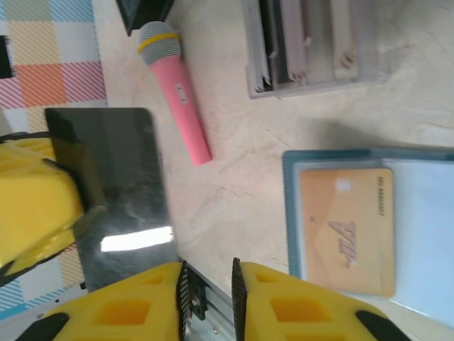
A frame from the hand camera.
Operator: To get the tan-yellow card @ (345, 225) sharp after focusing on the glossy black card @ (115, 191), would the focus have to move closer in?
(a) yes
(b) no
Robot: (b)
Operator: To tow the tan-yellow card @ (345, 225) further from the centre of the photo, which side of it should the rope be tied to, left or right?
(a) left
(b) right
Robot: (b)
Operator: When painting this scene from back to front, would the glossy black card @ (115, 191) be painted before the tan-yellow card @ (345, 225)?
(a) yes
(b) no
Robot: (b)
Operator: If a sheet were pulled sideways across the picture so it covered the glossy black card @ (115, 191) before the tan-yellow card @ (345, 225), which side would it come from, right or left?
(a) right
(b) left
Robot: (b)
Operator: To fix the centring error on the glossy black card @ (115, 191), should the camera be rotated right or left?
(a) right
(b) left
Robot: (b)
